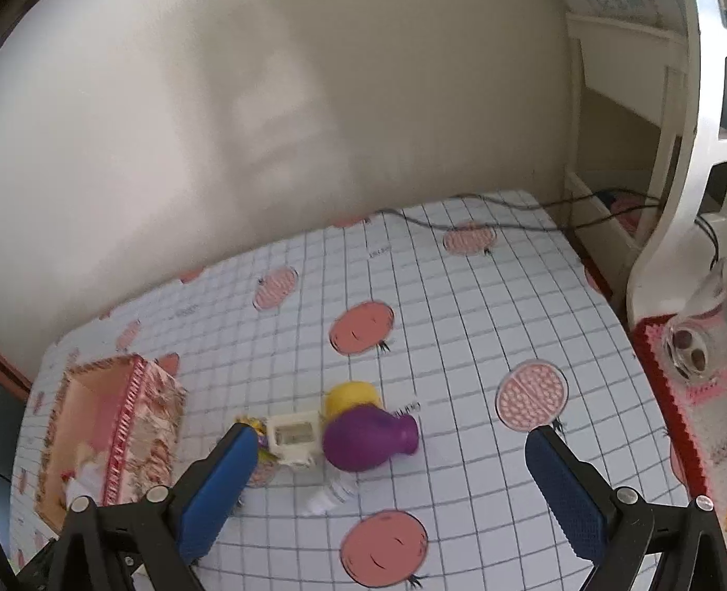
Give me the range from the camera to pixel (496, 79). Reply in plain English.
33.8 cm, roughly.
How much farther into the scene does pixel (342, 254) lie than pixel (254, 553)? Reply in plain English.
Pixel (342, 254) sits 23.6 cm further back.
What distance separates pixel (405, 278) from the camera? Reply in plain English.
37.3 cm or so.
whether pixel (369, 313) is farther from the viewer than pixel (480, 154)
No.
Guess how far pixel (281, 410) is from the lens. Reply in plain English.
The depth is 31.5 cm.
